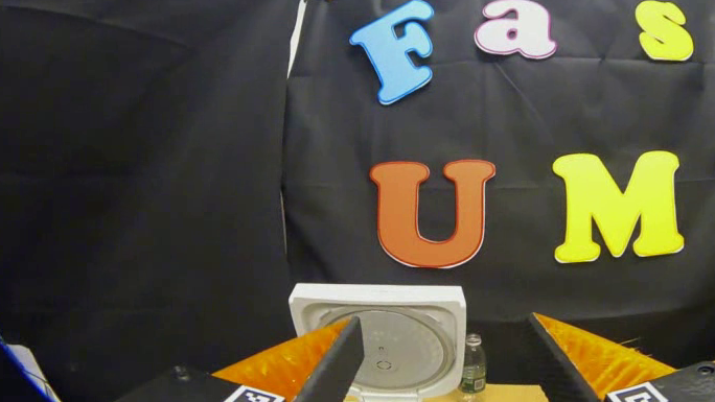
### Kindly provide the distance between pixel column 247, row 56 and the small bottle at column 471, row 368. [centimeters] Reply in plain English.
Roughly 97.2 cm.

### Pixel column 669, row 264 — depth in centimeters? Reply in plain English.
Depth: 50.8 cm.

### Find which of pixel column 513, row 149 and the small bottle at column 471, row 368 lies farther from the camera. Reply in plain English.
Pixel column 513, row 149 lies farther out.

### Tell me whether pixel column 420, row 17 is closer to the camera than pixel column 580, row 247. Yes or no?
No

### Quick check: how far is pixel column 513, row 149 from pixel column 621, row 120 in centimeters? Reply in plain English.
Around 28.3 cm, point to point.

